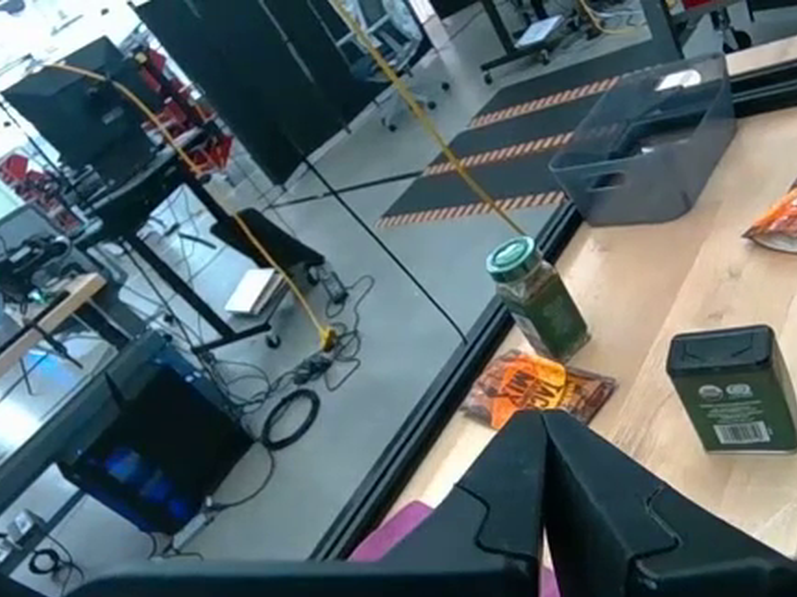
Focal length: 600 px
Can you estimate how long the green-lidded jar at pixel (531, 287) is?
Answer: About 11.5 centimetres
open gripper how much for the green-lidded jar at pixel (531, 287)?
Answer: About 4.9 centimetres
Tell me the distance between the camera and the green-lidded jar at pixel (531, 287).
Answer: About 48.6 centimetres
